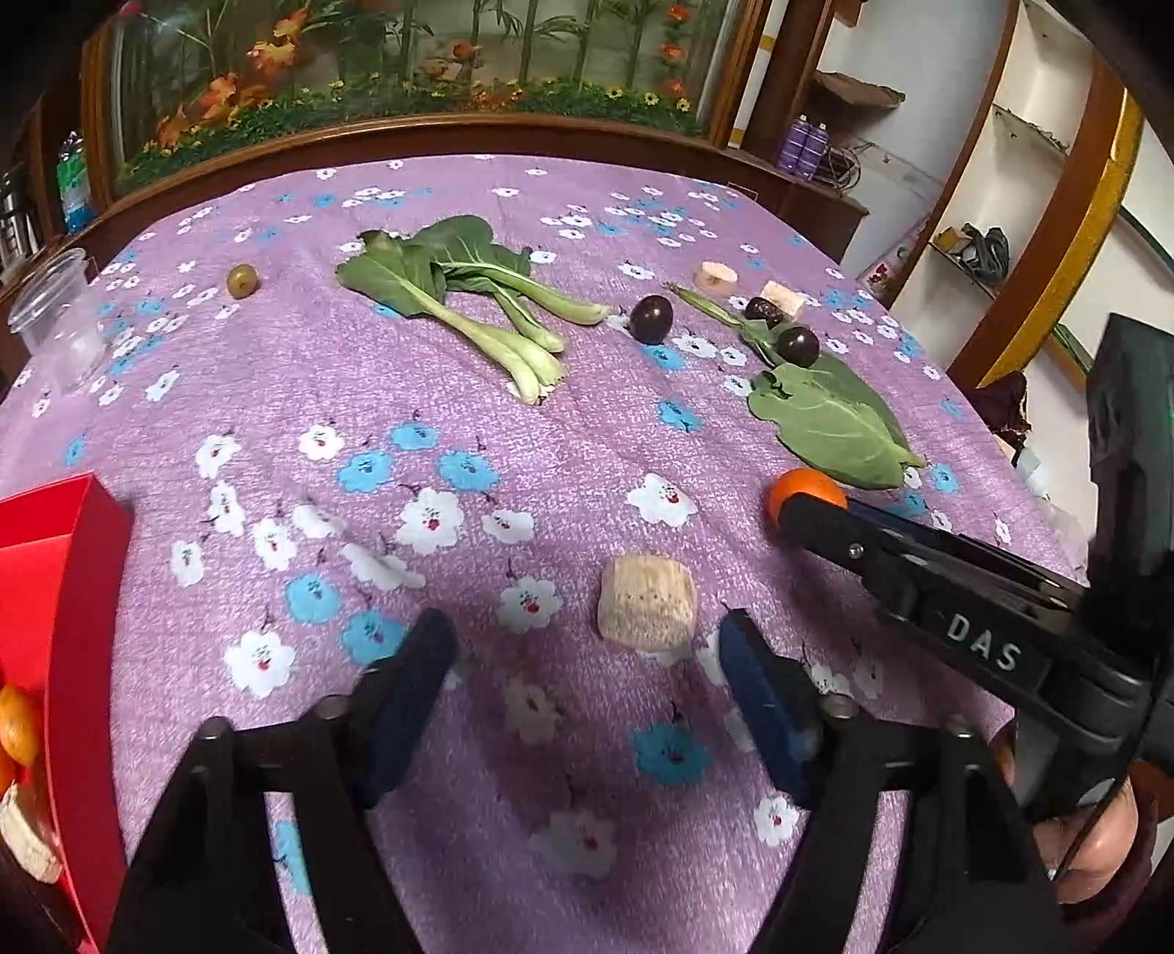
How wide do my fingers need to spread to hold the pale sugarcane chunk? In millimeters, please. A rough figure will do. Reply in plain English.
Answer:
The pale sugarcane chunk is roughly 30 mm across.
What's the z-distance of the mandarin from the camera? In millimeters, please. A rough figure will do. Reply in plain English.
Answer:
The depth of the mandarin is 162 mm.
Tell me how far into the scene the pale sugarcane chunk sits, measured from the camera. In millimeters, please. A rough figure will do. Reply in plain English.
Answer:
From the look of it, the pale sugarcane chunk is 122 mm from the camera.
